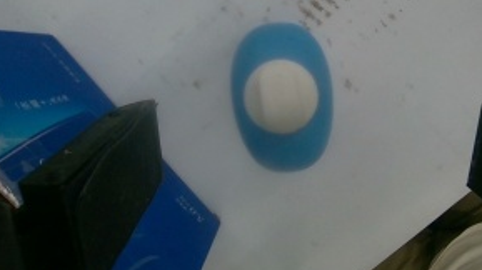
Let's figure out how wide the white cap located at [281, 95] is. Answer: 3.2cm
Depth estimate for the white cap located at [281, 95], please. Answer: 15.5cm
